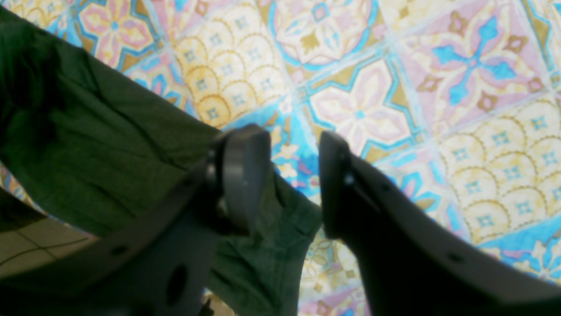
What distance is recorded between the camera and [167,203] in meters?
0.08

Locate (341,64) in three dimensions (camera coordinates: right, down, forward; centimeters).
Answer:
(5.0, -7.6, 20.7)

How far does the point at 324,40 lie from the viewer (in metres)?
0.21

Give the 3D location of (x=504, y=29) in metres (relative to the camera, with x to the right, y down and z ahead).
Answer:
(0.165, -0.094, 0.183)

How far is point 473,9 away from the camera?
18.5 cm

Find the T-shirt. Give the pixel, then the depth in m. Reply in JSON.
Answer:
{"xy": [102, 146], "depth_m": 0.260}

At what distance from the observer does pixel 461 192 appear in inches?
7.90

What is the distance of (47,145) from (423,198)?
1.230ft

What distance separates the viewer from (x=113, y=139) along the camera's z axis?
25.7 cm

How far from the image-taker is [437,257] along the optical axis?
5.3 cm

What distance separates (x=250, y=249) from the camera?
0.24 meters

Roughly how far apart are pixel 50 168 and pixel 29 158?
27 millimetres

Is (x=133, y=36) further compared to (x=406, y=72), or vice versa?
(x=133, y=36)

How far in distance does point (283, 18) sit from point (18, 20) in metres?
0.28

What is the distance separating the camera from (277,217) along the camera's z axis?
22.7cm

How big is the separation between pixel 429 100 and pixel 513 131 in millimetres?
66

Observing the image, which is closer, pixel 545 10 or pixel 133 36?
pixel 545 10
